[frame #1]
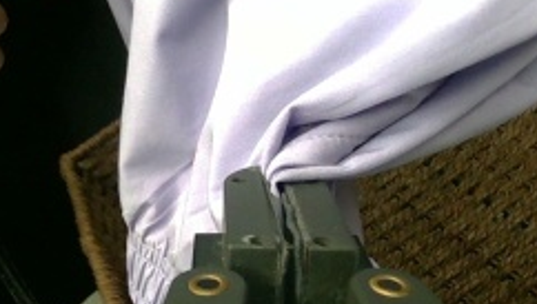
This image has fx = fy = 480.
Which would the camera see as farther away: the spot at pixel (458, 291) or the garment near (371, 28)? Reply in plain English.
The spot at pixel (458, 291) is further.
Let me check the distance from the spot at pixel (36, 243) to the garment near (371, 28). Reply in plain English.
Straight line: 40.5 in.
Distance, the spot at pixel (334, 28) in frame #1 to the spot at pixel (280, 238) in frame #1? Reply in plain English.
About 1.9 in, straight-line.
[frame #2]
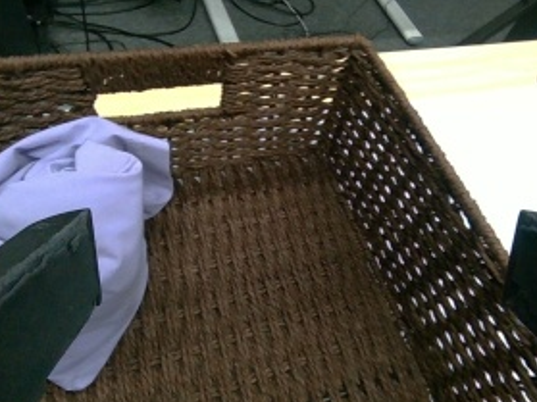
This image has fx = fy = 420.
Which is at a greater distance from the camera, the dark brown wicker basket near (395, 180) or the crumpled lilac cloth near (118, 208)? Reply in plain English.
The dark brown wicker basket is more distant.
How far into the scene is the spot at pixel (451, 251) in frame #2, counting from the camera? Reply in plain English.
I'd estimate 8.8 in.
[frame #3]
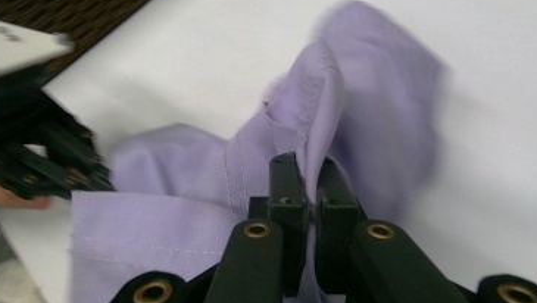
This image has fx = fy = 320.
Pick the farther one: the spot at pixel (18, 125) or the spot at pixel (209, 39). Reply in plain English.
The spot at pixel (209, 39) is more distant.
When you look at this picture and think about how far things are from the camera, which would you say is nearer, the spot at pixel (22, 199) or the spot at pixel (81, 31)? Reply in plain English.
The spot at pixel (22, 199).
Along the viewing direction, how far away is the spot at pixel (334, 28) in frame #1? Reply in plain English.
Looks like 4.2 in.
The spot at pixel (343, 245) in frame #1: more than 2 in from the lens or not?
Yes.
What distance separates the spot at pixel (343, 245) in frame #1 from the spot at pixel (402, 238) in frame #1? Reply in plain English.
Around 9.3 in, point to point.
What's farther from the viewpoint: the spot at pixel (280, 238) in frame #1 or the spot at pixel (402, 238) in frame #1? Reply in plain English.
The spot at pixel (402, 238) in frame #1 is farther.
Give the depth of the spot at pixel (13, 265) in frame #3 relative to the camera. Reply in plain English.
Depth: 14.0 in.
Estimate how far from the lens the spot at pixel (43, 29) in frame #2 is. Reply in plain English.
The spot at pixel (43, 29) in frame #2 sits about 51.5 in away.
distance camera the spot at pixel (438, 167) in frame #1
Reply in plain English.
Approximately 12.8 in.
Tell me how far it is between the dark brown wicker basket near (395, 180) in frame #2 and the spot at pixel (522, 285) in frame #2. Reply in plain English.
About 7.3 in, straight-line.
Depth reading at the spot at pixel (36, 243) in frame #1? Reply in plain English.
Roughly 38.1 in.
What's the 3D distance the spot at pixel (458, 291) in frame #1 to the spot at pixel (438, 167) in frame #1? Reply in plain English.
roughly 3.5 in
